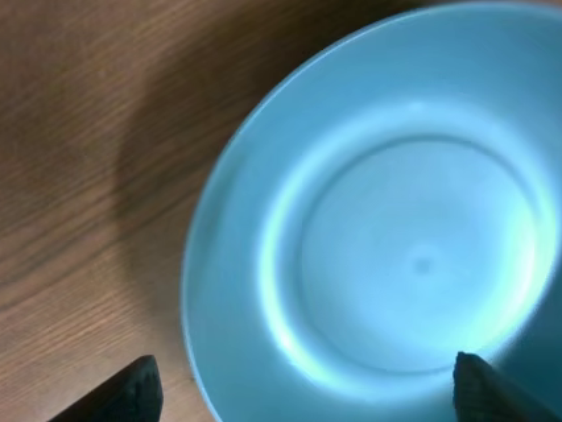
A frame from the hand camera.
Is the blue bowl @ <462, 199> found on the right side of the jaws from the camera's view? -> Yes.
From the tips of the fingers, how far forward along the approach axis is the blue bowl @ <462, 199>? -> 0.109 m.
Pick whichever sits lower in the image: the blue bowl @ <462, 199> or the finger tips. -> The finger tips.
